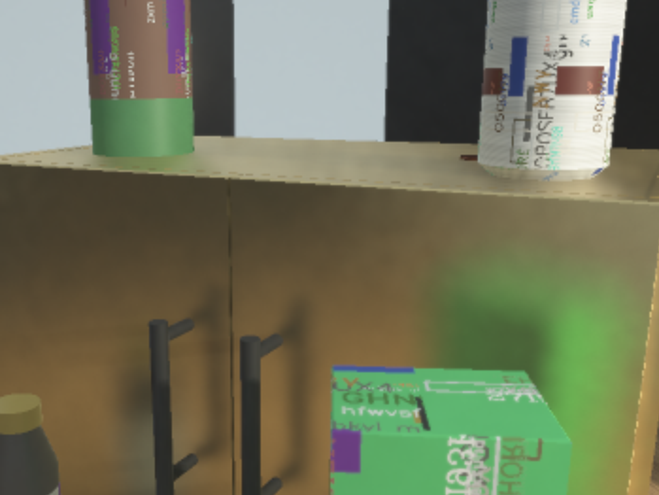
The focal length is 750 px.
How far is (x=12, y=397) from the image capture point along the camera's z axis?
44.0cm

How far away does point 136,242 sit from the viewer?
45.1cm

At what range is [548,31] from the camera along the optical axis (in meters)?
0.385

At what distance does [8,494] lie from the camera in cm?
42.1

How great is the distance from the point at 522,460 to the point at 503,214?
13.0 cm

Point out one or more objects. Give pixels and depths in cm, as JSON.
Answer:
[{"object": "jar", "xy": [554, 48], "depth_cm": 38.6}]

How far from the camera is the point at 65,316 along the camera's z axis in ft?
1.603

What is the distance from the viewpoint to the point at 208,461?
461 mm

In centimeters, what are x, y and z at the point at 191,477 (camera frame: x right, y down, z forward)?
(-8.8, 14.6, 46.9)

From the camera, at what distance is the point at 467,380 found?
1.025ft

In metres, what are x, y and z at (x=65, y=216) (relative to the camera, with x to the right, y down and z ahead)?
(-0.170, -0.020, 0.472)

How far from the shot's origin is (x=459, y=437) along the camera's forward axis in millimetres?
263
